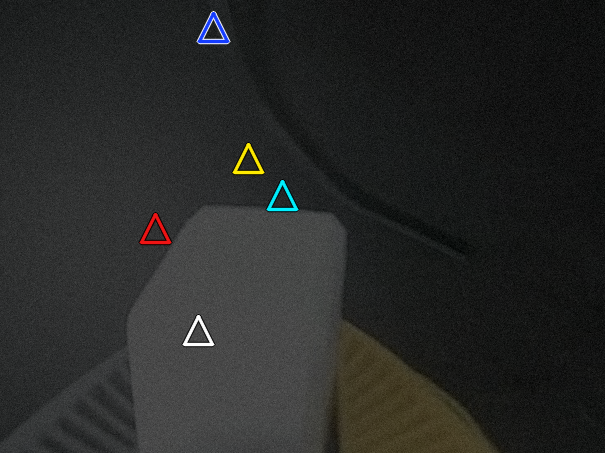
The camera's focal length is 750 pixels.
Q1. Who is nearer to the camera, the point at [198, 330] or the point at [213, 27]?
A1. The point at [198, 330].

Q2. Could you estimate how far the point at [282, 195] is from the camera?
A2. 23.9 centimeters.

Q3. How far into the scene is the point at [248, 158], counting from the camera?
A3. 24.0 centimeters.

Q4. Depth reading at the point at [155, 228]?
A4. 25.6 centimeters.

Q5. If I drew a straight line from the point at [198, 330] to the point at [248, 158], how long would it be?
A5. 15.5 centimeters.

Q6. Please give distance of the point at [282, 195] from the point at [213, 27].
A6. 5.7 centimeters.

